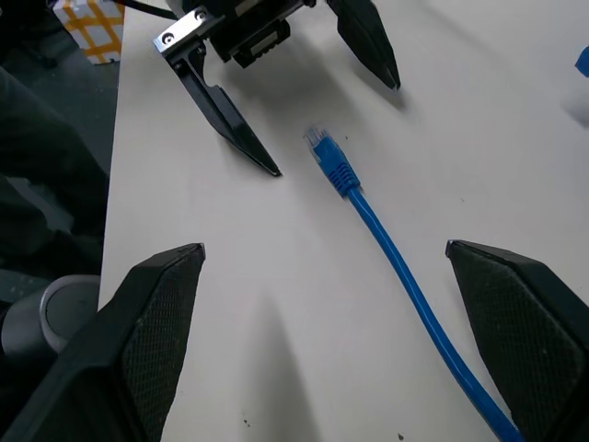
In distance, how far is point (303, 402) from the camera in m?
0.132

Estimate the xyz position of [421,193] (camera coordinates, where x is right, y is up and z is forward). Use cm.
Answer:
(6.1, 1.5, 16.8)

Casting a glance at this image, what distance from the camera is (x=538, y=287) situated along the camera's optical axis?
67mm

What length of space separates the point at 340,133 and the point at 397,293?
0.313 feet

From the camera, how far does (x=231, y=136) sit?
0.609ft

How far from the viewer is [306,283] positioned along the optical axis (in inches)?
6.15

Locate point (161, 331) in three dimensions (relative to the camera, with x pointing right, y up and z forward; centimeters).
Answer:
(-2.5, -2.0, 7.0)

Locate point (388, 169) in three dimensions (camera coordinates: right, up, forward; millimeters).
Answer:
(48, 28, 180)

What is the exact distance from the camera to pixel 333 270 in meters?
0.157

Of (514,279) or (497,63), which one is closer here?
(514,279)

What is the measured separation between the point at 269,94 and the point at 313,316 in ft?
0.480

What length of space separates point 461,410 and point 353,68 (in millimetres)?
194

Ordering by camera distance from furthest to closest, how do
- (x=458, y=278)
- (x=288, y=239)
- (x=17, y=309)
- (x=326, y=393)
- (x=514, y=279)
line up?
(x=17, y=309) → (x=288, y=239) → (x=326, y=393) → (x=458, y=278) → (x=514, y=279)

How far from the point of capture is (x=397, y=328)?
13.8cm

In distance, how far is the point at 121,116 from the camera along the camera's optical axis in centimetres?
24.9

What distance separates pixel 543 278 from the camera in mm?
70

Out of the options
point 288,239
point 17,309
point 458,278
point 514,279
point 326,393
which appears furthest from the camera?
point 17,309

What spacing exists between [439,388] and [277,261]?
8.0 centimetres

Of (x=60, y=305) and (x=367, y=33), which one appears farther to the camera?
(x=60, y=305)

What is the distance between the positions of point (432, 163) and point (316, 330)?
9.8cm

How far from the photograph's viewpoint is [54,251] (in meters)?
0.827

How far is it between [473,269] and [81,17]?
175.4 cm

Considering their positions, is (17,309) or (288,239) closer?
(288,239)
